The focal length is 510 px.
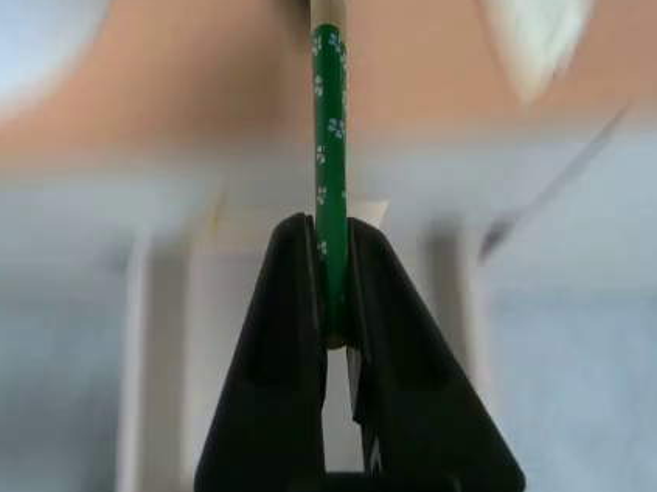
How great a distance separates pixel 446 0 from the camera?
0.253 meters

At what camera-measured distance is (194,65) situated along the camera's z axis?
0.255 meters

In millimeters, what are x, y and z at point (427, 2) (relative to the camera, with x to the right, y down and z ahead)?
(48, -121, 254)

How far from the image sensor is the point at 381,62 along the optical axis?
0.249 m

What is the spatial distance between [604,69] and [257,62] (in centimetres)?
16.2

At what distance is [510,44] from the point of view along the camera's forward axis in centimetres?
23.9

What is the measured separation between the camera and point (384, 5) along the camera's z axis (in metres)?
0.257

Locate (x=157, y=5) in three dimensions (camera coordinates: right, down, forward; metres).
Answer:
(-0.091, -0.128, 0.260)

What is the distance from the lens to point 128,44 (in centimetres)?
25.8

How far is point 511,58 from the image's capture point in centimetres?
23.8

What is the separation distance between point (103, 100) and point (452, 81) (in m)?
0.179

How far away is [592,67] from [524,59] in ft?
0.100

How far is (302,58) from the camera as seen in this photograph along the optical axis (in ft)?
0.835

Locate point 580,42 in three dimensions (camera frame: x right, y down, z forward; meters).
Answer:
(0.113, -0.092, 0.237)

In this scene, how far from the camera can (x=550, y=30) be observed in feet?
0.776
